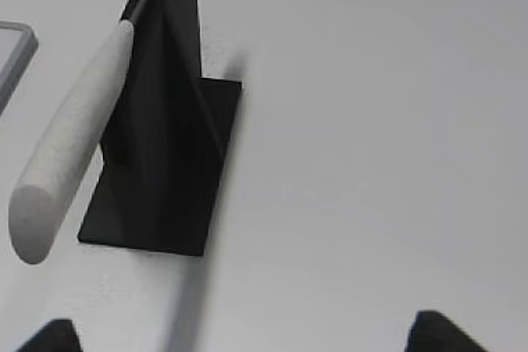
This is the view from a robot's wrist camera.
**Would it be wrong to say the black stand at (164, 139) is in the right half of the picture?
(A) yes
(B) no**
A

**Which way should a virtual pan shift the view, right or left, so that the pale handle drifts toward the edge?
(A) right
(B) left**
A

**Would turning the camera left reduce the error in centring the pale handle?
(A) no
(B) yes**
B

